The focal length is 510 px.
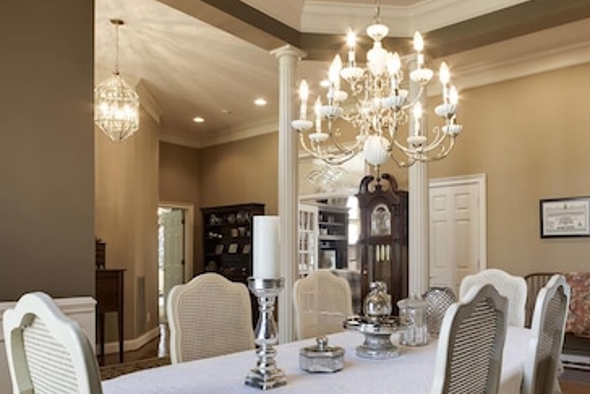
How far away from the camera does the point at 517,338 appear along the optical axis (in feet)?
7.68

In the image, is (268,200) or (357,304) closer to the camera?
(357,304)

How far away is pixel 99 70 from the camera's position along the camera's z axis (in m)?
5.93

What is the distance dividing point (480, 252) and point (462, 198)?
25.7 inches

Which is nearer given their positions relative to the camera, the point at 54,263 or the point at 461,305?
the point at 461,305

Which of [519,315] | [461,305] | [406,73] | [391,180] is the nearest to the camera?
[461,305]

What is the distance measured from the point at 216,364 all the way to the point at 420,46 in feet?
5.81

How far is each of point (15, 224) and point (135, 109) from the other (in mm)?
2542

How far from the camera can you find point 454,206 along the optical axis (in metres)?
5.82

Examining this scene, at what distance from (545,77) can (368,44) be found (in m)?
2.13

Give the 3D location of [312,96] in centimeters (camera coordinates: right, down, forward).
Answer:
(21, -110, 582)

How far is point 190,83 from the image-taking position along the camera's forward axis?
6416 mm

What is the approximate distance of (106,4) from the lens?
4.39m

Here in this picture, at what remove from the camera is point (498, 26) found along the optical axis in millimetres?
3983

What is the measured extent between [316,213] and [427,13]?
3491 mm

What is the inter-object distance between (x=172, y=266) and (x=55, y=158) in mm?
6220

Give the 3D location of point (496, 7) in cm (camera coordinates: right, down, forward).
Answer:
(157, -145, 400)

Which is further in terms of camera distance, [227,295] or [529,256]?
[529,256]

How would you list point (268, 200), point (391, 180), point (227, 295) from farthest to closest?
point (268, 200), point (391, 180), point (227, 295)

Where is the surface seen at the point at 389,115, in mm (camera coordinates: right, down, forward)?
(529, -439, 2835)

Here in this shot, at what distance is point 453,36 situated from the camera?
4.23 metres

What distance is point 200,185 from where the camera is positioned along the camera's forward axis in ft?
29.6

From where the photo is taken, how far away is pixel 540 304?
68.2 inches
